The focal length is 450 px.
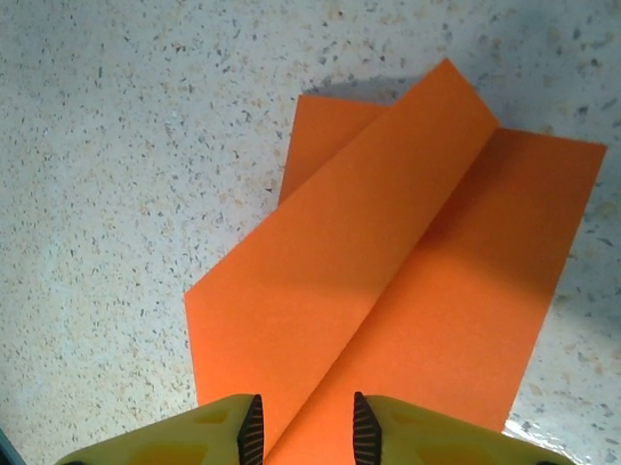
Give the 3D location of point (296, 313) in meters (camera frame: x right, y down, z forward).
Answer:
(-0.004, 0.024, 0.131)

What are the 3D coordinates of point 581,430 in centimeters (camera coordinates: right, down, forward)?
(7.1, 5.2, 11.5)

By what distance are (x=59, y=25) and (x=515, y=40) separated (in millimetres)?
242

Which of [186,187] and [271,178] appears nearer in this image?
[271,178]

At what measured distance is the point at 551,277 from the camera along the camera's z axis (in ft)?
0.381

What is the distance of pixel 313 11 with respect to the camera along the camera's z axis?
0.501ft

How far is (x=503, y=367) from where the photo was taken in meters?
0.124

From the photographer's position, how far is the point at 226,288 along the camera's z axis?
130mm

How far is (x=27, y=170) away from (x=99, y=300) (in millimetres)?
109

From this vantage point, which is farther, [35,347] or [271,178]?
[35,347]

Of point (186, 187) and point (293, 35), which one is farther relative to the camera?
point (186, 187)

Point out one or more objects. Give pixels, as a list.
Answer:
- folded paper (392, 280)

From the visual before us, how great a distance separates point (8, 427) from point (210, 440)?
385mm

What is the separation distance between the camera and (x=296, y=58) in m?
0.158

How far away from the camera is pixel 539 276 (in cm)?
11.8

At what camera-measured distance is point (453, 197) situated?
0.129 meters

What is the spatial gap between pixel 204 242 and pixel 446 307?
10.7 centimetres

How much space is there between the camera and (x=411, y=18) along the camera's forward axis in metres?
0.133
